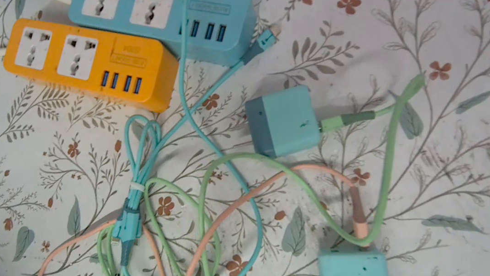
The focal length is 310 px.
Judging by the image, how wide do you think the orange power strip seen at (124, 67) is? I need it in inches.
2.0 inches
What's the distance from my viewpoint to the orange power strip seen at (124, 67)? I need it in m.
0.251 metres
